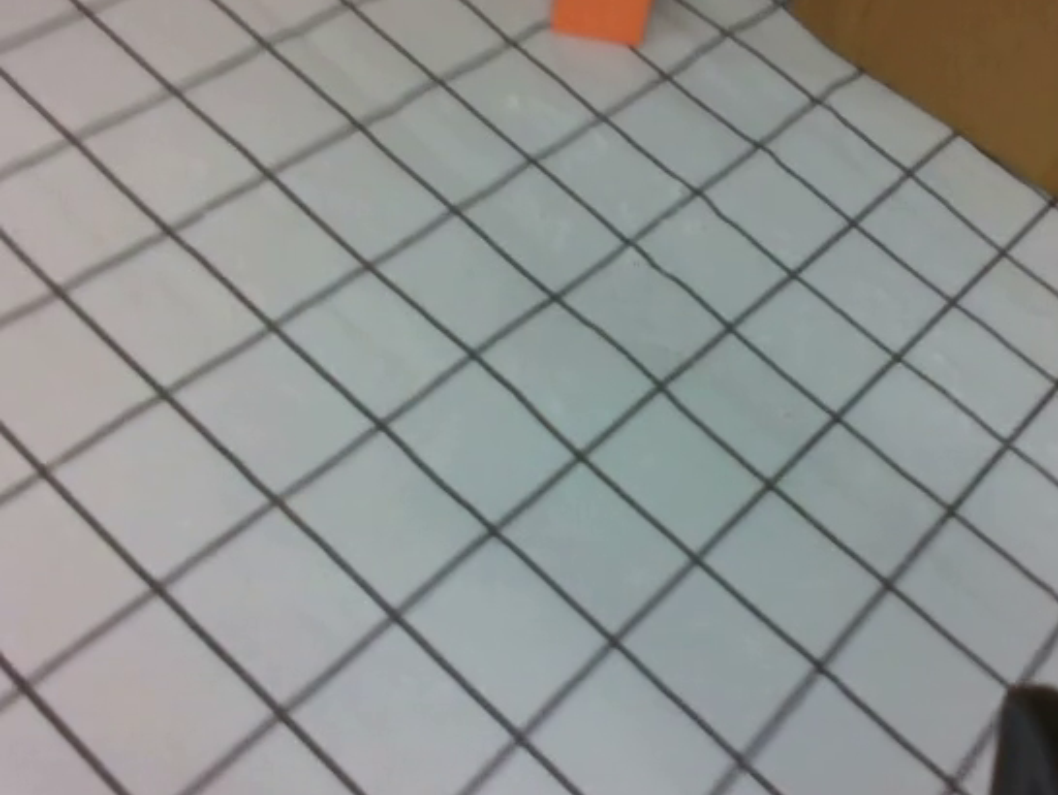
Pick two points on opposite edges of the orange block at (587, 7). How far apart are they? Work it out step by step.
Physical span ≈ 3.9 cm
Opposite edges: (551, 7), (650, 7)
Apparent span = 650 - 551 = 99 px
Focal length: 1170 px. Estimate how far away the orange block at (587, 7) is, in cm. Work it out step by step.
Depth = focal length * physical span / apparent span = 1170 * 3.9 / 99 = 46.1 cm
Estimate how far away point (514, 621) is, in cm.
33.8
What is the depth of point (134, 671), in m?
0.307
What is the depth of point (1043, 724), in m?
0.105
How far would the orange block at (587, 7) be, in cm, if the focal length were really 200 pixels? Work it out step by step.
Depth = focal length * physical span / apparent span = 200 * 3.9 / 99 = 7.9 cm
